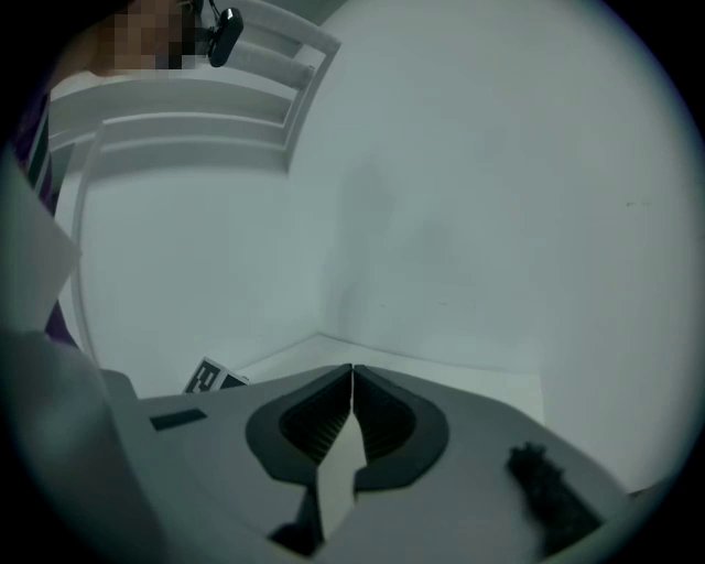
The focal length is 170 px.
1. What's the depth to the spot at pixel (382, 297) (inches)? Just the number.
18.8
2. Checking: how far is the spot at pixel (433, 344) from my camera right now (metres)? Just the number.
0.393
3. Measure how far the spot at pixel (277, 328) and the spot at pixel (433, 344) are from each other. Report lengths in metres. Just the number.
0.604
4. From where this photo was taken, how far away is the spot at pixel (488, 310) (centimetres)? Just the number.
29.3
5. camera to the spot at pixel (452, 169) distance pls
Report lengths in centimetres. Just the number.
28.4
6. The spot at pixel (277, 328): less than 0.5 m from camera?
no
